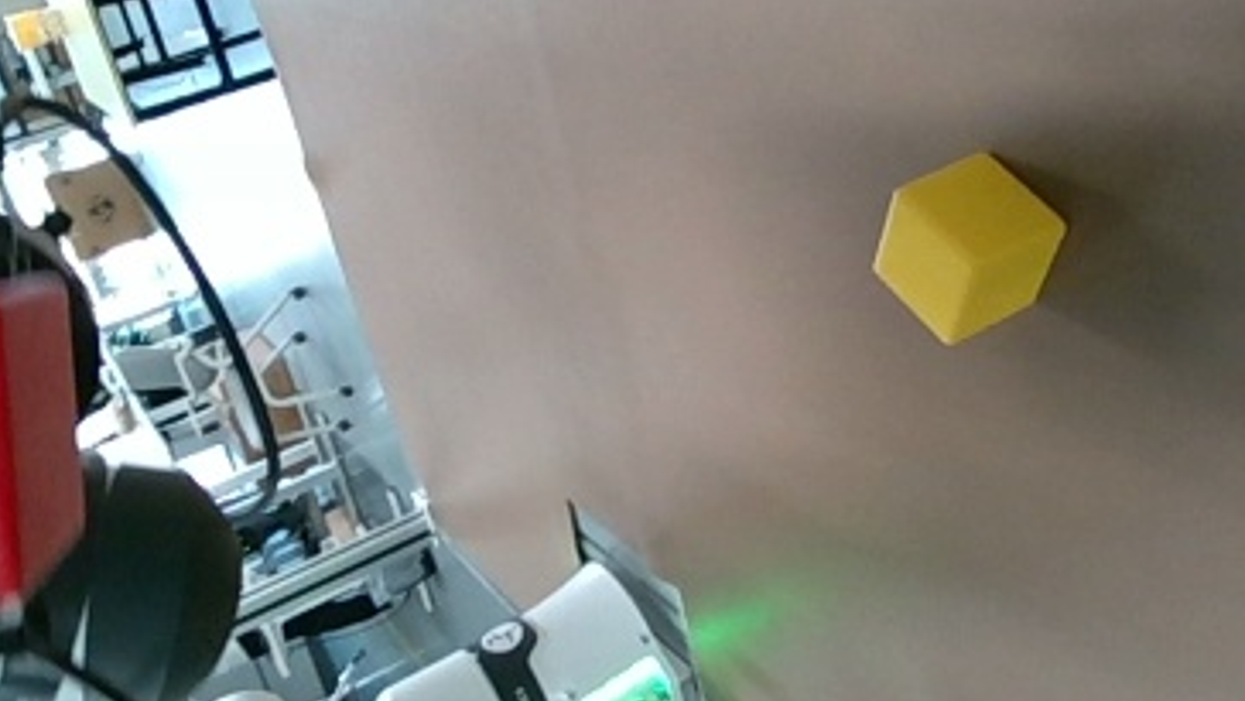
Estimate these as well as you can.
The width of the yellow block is 7 cm.
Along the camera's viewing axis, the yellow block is 51 cm out.
